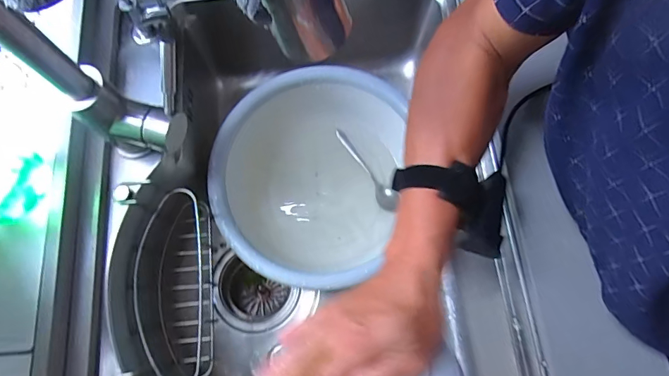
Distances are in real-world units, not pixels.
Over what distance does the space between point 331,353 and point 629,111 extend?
267 millimetres

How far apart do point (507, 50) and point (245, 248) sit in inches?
15.09

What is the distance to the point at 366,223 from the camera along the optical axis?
0.662 meters

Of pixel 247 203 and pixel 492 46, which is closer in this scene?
pixel 492 46

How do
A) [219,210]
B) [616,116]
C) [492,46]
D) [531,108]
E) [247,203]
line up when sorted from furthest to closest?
[247,203] > [219,210] > [531,108] > [492,46] > [616,116]

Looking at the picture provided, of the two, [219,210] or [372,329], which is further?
[219,210]

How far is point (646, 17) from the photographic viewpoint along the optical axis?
0.787ft

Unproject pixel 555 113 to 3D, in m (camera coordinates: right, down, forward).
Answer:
(0.176, -0.060, 0.337)

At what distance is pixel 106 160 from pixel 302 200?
0.296m

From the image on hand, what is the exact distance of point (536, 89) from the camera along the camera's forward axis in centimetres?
49.4

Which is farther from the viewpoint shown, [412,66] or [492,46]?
[412,66]

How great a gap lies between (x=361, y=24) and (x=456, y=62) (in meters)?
0.408

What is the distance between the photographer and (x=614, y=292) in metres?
0.362

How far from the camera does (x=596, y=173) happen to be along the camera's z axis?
0.333 m

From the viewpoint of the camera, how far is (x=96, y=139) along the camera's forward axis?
1.459 feet

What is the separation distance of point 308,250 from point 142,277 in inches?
9.32

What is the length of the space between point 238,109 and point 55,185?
25.9 centimetres

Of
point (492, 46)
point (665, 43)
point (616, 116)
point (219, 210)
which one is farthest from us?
point (219, 210)

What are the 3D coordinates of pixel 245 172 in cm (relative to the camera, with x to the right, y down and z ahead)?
(-13.9, -2.4, 64.1)

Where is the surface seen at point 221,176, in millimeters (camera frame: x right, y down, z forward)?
(-164, -16, 593)

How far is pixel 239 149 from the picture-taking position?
2.063ft

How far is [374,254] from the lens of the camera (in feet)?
2.099

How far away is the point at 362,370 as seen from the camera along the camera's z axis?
315 millimetres
